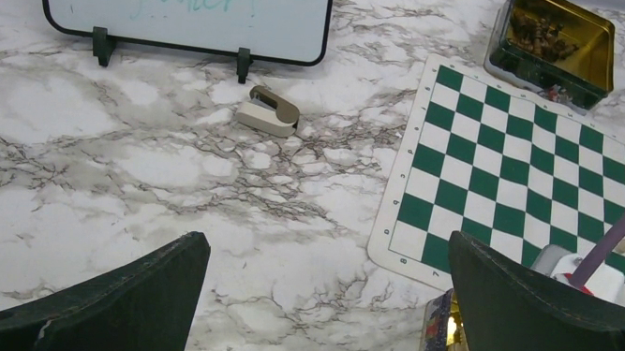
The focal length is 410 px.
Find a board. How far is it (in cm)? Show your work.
Pixel: (209, 6)
Endpoints: (45, 12), (330, 12)
Size in pixels = 330 - 45 = 285 px
True size ≈ 29.9 cm
Distance from the camera = focal length × true size / size in pixels = 410 × 29.9 / 285 = 43.0 cm
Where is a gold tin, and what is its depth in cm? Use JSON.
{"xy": [562, 74], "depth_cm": 55.0}
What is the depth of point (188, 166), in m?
0.42
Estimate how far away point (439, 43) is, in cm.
59.5
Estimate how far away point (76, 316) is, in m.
0.07
